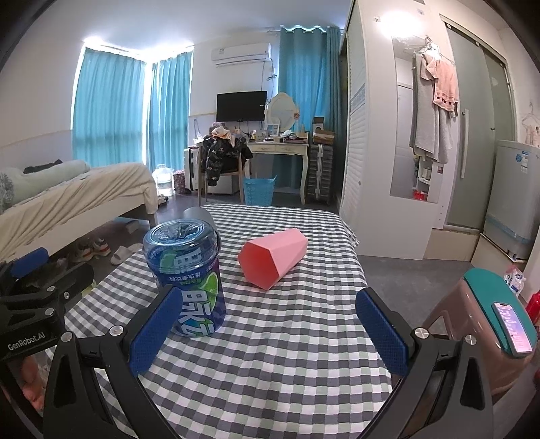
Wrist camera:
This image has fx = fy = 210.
The camera depth at pixel (285, 191) is 283 cm.
The camera depth at pixel (214, 376) is 15 cm.
The camera depth at pixel (367, 256) is 131 cm.
The camera depth at pixel (309, 191) is 241 cm.
The camera depth at pixel (367, 243) is 130 cm.
The camera depth at pixel (338, 70) is 201 cm.
